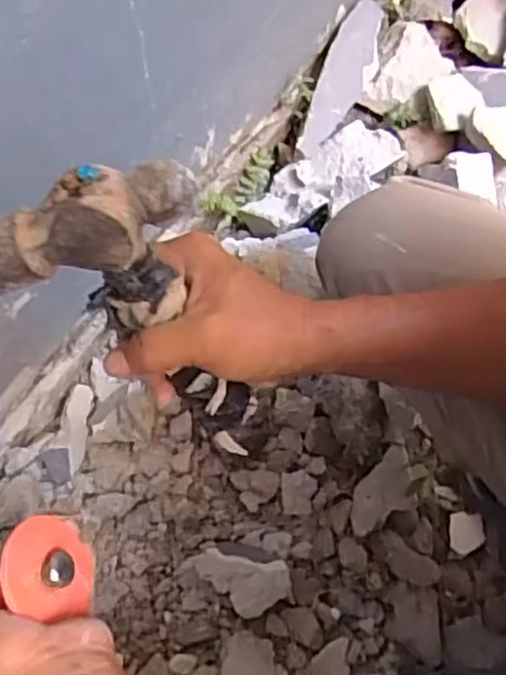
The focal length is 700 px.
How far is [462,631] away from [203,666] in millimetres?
264

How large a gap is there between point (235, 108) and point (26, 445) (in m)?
0.43

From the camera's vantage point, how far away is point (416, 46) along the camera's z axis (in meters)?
0.95

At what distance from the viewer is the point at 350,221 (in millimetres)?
563

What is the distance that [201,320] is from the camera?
379 mm

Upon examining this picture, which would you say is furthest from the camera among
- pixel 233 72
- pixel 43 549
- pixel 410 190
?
pixel 233 72

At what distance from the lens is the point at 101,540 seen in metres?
0.74

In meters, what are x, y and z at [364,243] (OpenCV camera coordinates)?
(0.088, -0.075, 0.545)

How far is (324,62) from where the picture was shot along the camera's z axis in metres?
0.86

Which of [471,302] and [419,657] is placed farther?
[419,657]

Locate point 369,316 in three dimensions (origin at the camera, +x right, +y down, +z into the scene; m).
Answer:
(0.070, -0.013, 0.418)

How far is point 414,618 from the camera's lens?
0.76 m

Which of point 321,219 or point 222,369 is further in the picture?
point 321,219

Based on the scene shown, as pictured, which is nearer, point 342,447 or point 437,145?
point 342,447

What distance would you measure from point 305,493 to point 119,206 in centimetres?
49.5

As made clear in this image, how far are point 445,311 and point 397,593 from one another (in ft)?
1.46

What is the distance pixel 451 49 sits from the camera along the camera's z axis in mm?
980

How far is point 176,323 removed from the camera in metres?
0.38

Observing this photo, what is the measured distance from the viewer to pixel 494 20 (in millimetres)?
950

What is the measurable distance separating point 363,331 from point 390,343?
0.75 inches

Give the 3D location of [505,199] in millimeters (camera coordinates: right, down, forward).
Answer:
(317, -174, 850)

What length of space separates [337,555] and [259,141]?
1.651 feet

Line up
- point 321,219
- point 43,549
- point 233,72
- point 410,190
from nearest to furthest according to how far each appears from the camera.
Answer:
point 43,549, point 410,190, point 233,72, point 321,219
